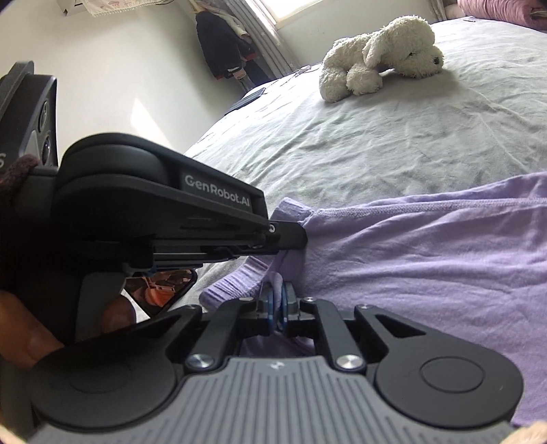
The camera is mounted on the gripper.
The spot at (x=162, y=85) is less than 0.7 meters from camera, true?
No
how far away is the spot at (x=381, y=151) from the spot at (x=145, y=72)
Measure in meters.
About 2.06 meters
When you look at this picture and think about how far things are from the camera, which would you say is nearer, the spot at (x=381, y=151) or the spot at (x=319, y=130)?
The spot at (x=381, y=151)
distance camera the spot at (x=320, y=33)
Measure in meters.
About 1.85 meters
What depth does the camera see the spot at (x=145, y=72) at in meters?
About 1.54 meters
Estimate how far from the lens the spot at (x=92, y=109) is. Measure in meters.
About 1.21 meters
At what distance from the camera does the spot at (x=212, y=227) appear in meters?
About 0.09 meters
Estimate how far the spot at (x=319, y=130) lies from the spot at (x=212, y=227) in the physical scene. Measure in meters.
About 0.32 meters
